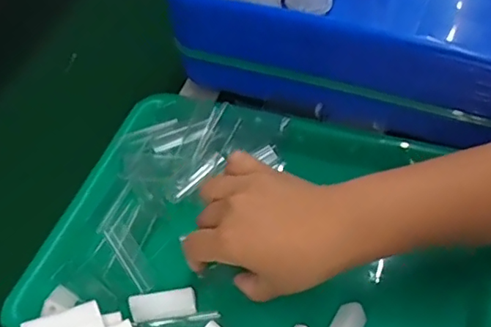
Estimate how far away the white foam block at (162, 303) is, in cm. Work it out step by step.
Endpoints: (129, 310), (195, 301)
Physical size ≈ 4.8 cm
Apparent size = √((195 - 129)² + (310 - 301)²) = 67 px
Focal length ≈ 550 px
Distance from the camera = focal length × physical size / apparent size = 550 × 4.8 / 67 = 39.4 cm
